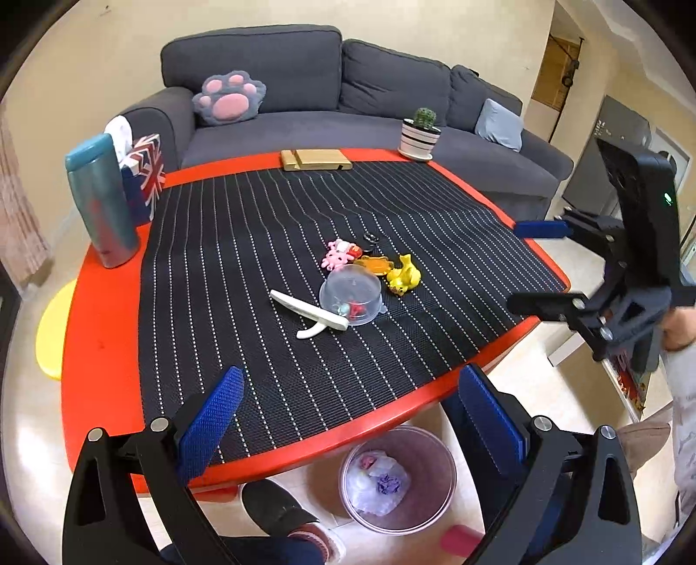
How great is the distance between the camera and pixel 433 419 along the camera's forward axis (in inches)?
25.12

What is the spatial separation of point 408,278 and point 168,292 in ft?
0.81

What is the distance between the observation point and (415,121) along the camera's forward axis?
51.9 cm

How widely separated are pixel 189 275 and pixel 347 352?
7.21 inches

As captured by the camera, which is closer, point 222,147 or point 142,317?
point 142,317

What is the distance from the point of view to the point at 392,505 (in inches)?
17.89

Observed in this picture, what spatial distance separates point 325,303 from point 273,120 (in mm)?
905

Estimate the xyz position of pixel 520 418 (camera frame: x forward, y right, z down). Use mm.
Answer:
(68, 55, 41)

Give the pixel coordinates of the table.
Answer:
[100,330]

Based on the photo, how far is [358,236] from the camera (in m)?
0.33

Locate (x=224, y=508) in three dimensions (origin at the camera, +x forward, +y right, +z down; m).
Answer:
(0.413, -0.289, 0.489)

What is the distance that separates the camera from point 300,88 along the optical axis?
2.906 ft

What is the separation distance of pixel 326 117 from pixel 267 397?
3.530 ft

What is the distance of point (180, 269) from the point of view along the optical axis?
0.815 feet

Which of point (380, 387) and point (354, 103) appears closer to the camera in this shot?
point (380, 387)

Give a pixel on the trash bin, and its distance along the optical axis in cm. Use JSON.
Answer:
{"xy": [397, 478], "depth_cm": 50.1}

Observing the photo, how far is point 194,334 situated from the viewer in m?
0.21

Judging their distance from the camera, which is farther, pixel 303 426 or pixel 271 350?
pixel 271 350

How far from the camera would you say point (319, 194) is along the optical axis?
391 mm
